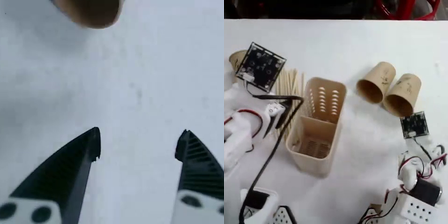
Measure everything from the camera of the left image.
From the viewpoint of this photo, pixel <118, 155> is 7.6 in away.
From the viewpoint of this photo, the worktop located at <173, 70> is 8.9 in away.
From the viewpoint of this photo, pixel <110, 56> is 8.1 in away.
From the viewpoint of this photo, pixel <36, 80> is 7.1 in away.
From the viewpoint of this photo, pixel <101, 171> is 7.3 in away.
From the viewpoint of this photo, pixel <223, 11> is 10.5 in away.
